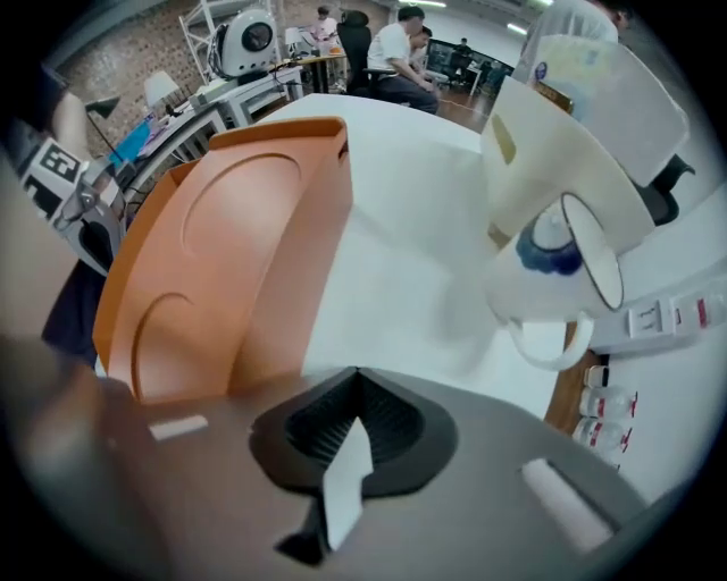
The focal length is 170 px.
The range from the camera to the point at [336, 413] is 84 millimeters.
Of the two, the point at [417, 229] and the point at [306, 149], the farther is the point at [417, 229].
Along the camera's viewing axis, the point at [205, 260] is 64 millimeters out.
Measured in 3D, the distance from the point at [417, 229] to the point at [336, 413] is 157 millimeters.
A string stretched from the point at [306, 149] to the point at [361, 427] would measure 193 millimeters.
